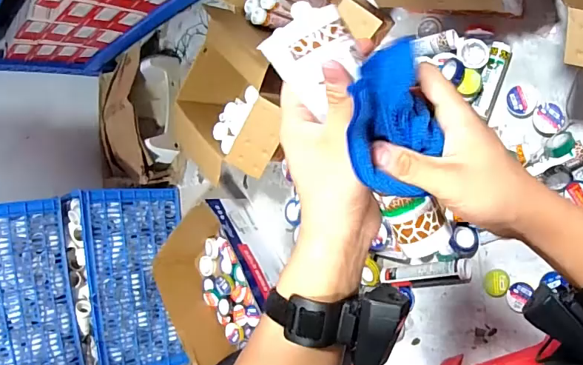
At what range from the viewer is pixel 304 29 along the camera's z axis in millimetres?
307

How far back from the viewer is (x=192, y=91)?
4.176 ft

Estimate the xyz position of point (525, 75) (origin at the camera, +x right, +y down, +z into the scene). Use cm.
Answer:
(49.5, -25.4, 89.0)

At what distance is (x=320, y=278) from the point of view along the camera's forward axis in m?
0.318

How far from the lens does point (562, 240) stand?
0.874 feet

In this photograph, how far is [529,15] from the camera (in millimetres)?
898

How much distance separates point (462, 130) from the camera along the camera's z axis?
0.948 feet

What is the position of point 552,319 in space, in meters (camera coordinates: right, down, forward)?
(0.199, 0.101, 0.297)

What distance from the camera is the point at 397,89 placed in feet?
0.940

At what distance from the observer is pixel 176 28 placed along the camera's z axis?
1.783 metres

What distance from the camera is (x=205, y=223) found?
60.50 inches
